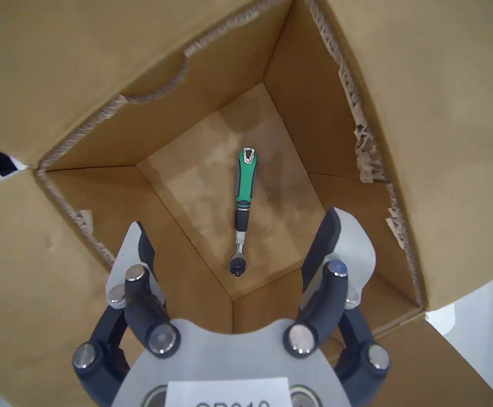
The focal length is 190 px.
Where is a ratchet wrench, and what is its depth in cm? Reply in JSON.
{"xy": [242, 200], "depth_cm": 27.7}
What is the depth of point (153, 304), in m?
0.072
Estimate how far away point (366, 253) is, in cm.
8.3
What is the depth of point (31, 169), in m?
0.131
